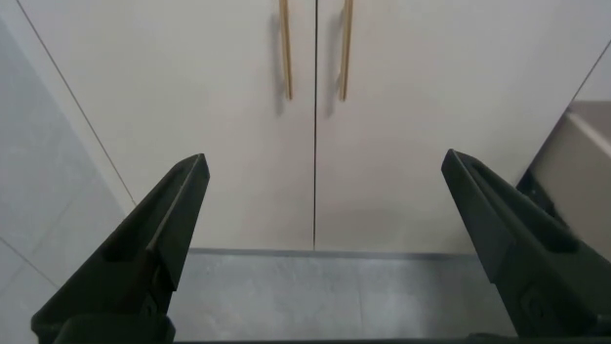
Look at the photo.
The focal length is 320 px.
Operator: Give me the depth of the cupboard doors at column 314, row 114.
Robot: approximately 518 mm
Operator: Let me know the depth of the point at column 222, row 163.
Robot: approximately 591 mm
Operator: Tell me the distance from the viewpoint to the point at column 404, row 231.
Robot: approximately 733 mm
Operator: I want to know how far the point at column 454, row 234 is from the cupboard doors at column 314, row 114.
Robot: approximately 460 mm
